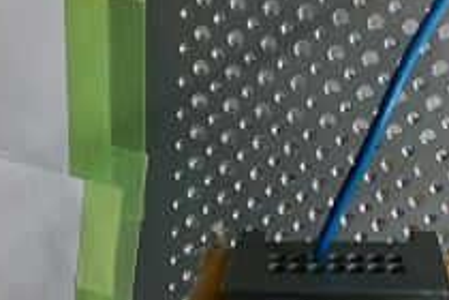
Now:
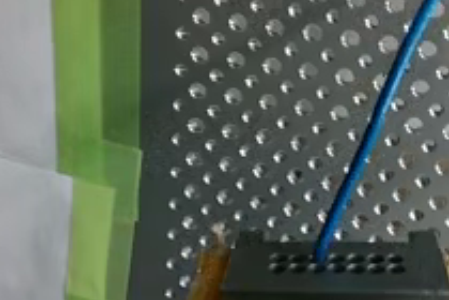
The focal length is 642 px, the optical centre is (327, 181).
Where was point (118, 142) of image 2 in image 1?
[126, 147]
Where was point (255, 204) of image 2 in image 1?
[251, 204]
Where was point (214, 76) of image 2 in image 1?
[214, 86]
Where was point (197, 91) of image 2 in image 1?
[199, 100]
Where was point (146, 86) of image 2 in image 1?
[151, 96]
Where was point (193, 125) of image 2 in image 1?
[195, 131]
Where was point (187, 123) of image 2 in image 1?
[189, 129]
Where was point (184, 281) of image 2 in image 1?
[187, 276]
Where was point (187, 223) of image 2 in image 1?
[189, 222]
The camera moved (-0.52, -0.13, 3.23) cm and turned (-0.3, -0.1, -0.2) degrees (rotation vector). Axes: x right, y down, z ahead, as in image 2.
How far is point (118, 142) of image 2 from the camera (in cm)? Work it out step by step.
Same point in image 1: (126, 147)
Lens distortion: small
Corrected for the turn = (126, 147) rotated by (0.3, 0.1, 0.2) degrees = (127, 143)
Parallax in x = 127 - 118 = 9 px, too small to triangulate
Depth by eye ~ 37.2 cm
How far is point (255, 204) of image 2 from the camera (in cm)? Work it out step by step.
Same point in image 1: (251, 204)
Lens distortion: small
Corrected for the turn = (251, 204) rotated by (0.3, 0.1, 0.2) degrees = (252, 200)
Parallax in y = 200 - 204 = -4 px, too small to triangulate
Depth by eye ~ 37.2 cm
